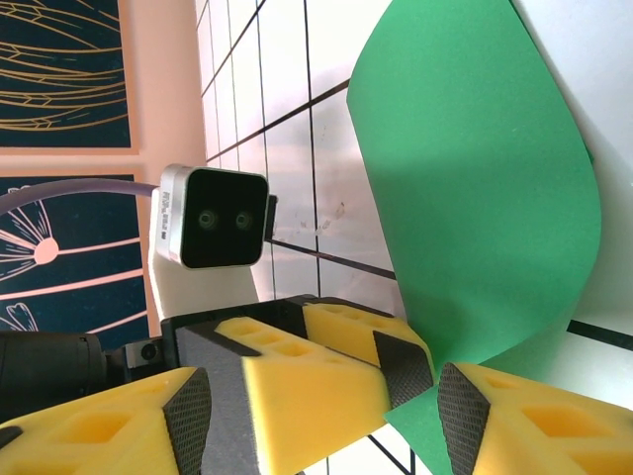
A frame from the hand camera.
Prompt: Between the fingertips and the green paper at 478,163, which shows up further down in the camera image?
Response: In the camera image, the fingertips appear further down.

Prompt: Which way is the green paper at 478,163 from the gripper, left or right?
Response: Hmm, right.

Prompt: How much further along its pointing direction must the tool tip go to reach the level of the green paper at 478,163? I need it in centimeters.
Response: That'd be 6.5 centimeters.

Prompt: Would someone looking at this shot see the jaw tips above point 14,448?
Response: Yes.

